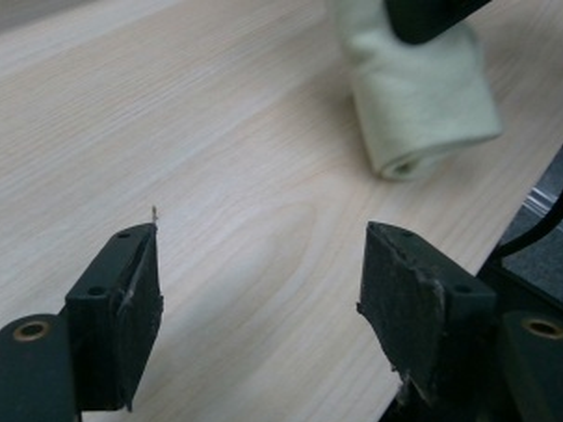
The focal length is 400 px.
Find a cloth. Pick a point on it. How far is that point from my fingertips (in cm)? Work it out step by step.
Where the fingertips would meet: at (264, 250), depth ~ 11.4 cm
Cloth: at (426, 106), depth ~ 15.4 cm
Ahead = object depth - fingertip depth = 15.4 - 11.4 = 4.0 cm
Right of the fingertips ~ 6.6 cm
Down from the fingertips ~ -5.2 cm
Total distance = sqrt(ahead**2 + right**2 + down**2) = sqrt(4.0**2 + 6.6**2 + (-5.2)**2) = 9.3 cm
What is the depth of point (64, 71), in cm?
17.6
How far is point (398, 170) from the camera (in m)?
0.170
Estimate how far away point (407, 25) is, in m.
0.150
